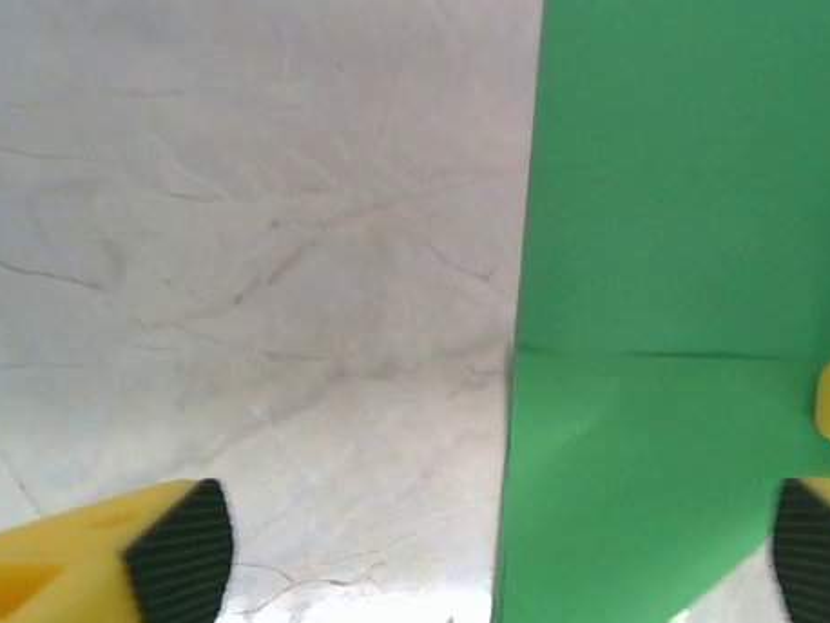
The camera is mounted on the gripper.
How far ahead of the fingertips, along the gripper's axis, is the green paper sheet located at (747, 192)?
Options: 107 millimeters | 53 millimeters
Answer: 107 millimeters
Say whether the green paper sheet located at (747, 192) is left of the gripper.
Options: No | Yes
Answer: No
